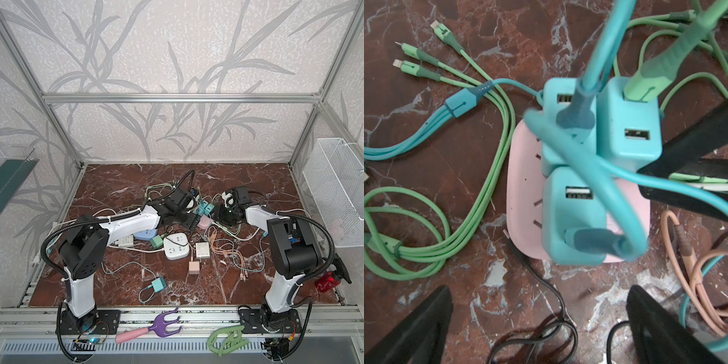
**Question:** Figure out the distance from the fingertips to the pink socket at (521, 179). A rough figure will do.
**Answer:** Roughly 7 cm.

